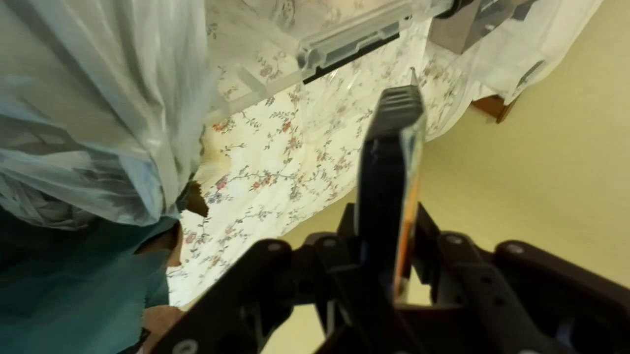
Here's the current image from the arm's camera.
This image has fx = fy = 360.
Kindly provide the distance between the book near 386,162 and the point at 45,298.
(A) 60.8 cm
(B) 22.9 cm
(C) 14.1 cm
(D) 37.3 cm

B

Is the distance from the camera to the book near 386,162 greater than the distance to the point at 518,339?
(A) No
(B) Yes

B

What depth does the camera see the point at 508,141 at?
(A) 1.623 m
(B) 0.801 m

A

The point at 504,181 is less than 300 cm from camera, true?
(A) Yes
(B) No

A

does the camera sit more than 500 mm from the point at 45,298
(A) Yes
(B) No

B

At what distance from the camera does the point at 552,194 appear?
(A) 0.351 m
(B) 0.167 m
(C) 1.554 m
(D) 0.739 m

C

